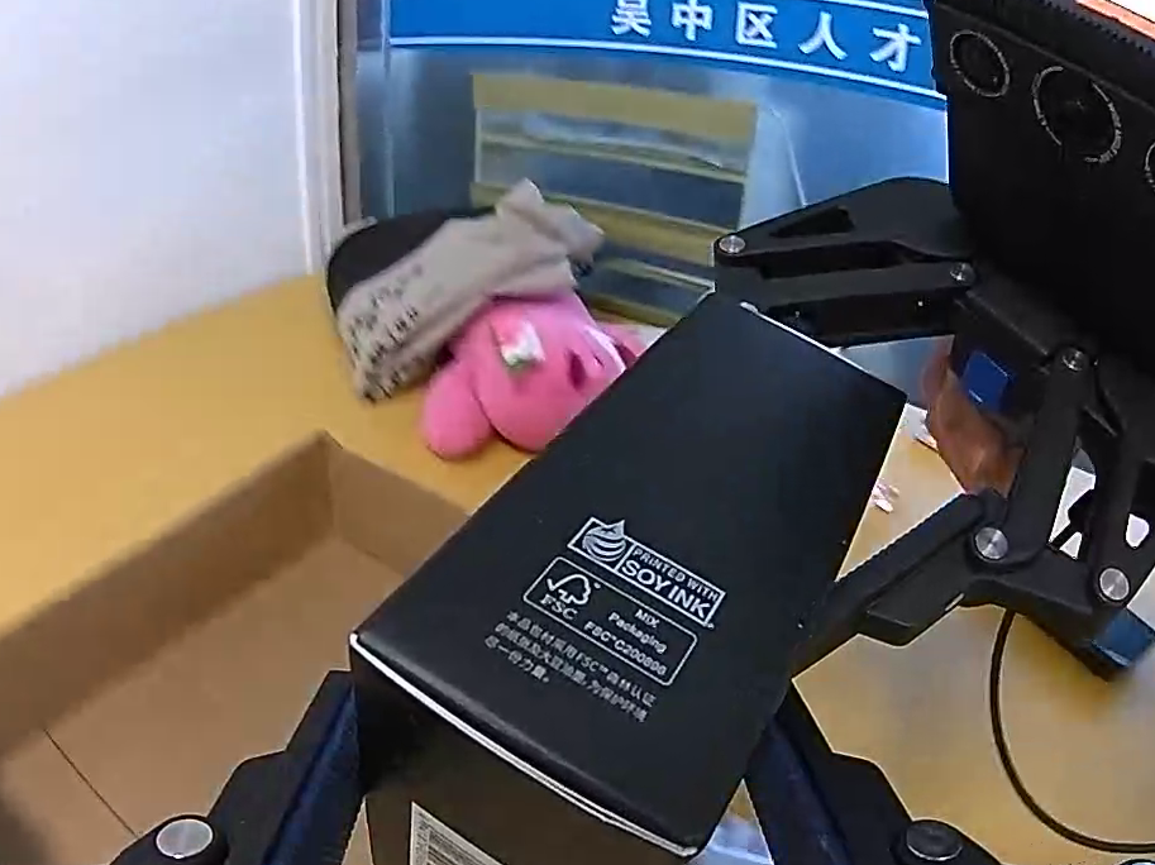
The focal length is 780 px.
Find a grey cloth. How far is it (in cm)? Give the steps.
Position in the image: (400, 314)
Endpoints: (346, 351), (580, 215)
Size in pixels = sqrt((580 - 346)**2 + (351 - 215)**2) = 271 px
Physical size ~ 27.6 cm
Distance from the camera = focal length * physical size / size in pixels = 780 * 27.6 / 271 = 79.4 cm
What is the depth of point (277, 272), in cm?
105.8
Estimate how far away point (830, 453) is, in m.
0.122
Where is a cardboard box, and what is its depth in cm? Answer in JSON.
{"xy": [111, 713], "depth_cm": 40.2}
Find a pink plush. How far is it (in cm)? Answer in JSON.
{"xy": [526, 366], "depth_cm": 63.0}
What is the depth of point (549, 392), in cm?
63.6
